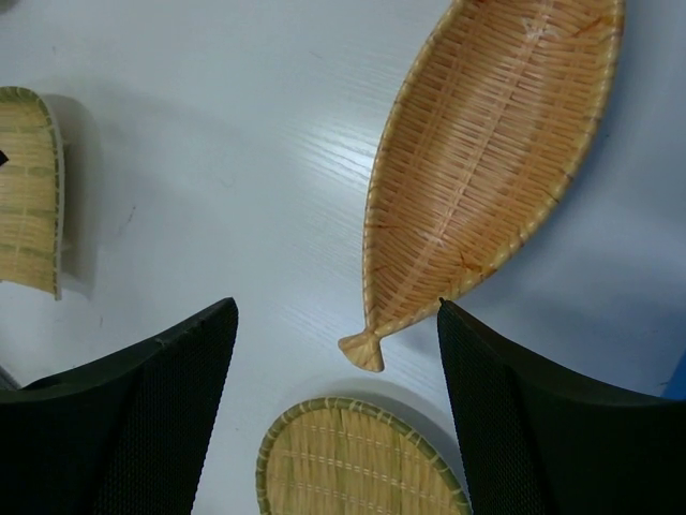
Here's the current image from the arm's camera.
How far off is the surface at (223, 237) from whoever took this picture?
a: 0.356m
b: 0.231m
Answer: a
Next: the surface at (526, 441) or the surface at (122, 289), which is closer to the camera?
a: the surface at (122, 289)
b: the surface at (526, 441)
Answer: b
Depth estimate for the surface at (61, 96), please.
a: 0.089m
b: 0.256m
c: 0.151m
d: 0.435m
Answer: d
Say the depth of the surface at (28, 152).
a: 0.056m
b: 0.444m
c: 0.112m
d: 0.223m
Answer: b
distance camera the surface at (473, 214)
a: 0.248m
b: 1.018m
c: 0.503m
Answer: a
